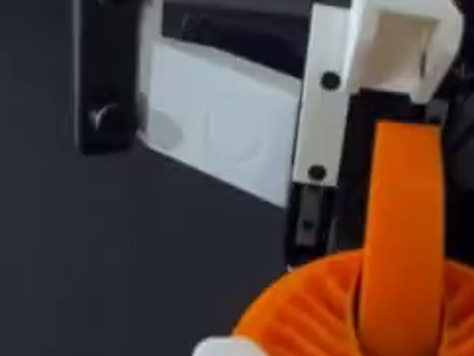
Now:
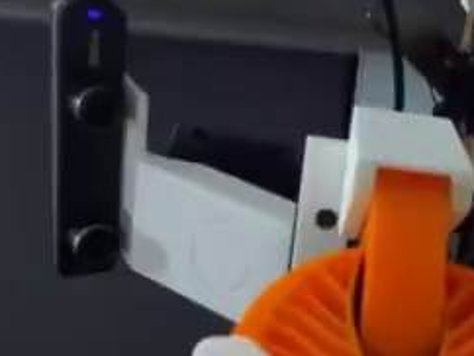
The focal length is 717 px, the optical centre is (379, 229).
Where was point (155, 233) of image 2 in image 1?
[171, 111]
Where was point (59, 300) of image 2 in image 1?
[46, 261]
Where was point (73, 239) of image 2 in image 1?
[94, 117]
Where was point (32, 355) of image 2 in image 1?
[20, 315]
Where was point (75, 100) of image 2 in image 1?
out of view
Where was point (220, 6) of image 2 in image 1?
out of view
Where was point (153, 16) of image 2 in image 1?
out of view
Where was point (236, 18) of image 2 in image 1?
out of view
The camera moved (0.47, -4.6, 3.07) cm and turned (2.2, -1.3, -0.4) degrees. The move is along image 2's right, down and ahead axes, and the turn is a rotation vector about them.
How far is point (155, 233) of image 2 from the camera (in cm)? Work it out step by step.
Same point in image 1: (171, 111)
Lens distortion: small
With the camera's turn undone = (171, 111) rotated by (-2.2, 1.3, 0.4) degrees = (190, 138)
Disparity in y = 138 - 233 = -95 px
Pixels from centre = 138 - 229 = -91 px
Depth = (focal length * move down - pixels from centre * move ahead) / disparity = (717 * (-4.6) - (-91) * 3.07) / (-95) = (-3298.2 - (-279.37)) / (-95) = -3018.83 / (-95) = 31.8 cm
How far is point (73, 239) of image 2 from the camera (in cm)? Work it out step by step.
Same point in image 1: (94, 117)
Lens distortion: small
With the camera's turn undone = (94, 117) rotated by (-2.2, 1.3, 0.4) degrees = (115, 144)
Disparity in y = 144 - 239 = -95 px
Pixels from centre = 144 - 229 = -85 px
Depth = (focal length * move down - pixels from centre * move ahead) / disparity = (717 * (-4.6) - (-85) * 3.07) / (-95) = (-3298.2 - (-260.95)) / (-95) = -3037.25 / (-95) = 32.0 cm
